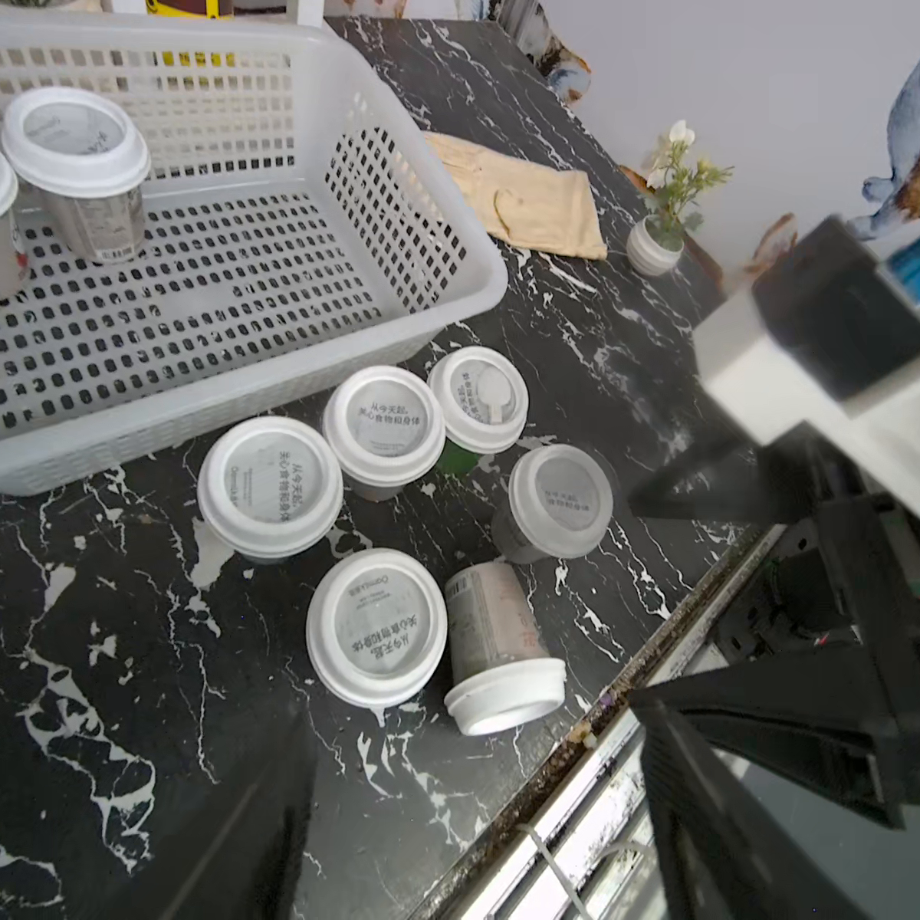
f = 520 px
Prompt: What's the depth to the wide white printed lid at (379, 615) in inches? Roughly is fine. Answer in JSON.
Response: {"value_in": 10}

Prompt: Edge to edge, how wide is the wide white printed lid at (379, 615) in inches? Roughly is fine. Answer in JSON.
Response: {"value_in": 3}

